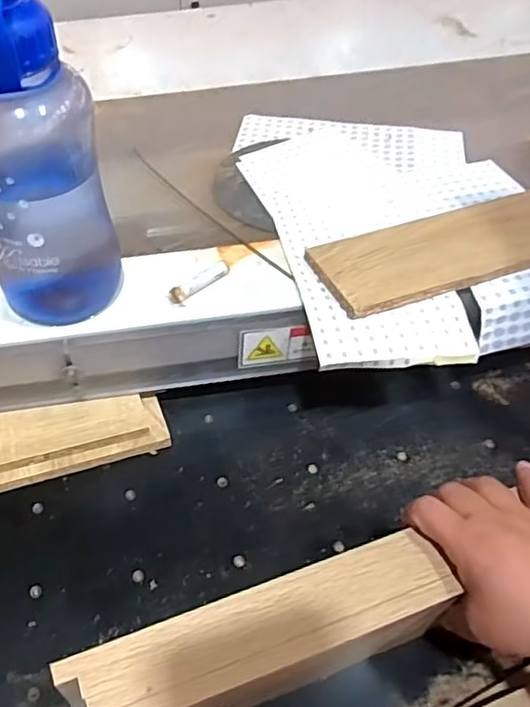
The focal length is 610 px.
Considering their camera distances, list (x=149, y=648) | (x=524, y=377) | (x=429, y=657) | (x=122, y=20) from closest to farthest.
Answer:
(x=149, y=648), (x=429, y=657), (x=524, y=377), (x=122, y=20)

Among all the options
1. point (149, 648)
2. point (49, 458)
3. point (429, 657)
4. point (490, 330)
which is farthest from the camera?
point (490, 330)

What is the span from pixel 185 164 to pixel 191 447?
1.091 feet

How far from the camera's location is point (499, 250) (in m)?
0.584

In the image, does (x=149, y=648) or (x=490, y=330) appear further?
(x=490, y=330)

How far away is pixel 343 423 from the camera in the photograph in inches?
23.56

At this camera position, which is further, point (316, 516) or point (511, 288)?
point (511, 288)

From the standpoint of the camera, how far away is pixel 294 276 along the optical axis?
57.0 cm

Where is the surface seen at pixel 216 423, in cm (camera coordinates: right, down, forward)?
(-5.0, 6.8, 58.4)

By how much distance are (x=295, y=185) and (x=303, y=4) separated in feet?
1.548

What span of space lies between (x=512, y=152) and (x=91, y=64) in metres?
0.566

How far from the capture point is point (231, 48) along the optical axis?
2.900 feet

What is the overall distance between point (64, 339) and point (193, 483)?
0.172m

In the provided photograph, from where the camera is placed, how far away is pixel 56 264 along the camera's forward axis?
46.5cm

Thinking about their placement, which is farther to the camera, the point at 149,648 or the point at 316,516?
the point at 316,516

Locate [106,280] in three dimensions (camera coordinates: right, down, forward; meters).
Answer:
(-0.142, -0.064, 0.525)

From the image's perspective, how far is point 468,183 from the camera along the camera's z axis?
0.685m

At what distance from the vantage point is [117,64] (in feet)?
2.807

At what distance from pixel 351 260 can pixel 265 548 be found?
0.267m

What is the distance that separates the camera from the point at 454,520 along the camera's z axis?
1.340 ft

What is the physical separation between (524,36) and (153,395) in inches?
29.82

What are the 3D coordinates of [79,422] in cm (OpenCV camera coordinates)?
(-17.5, 6.3, 54.3)

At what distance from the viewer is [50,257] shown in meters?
0.459
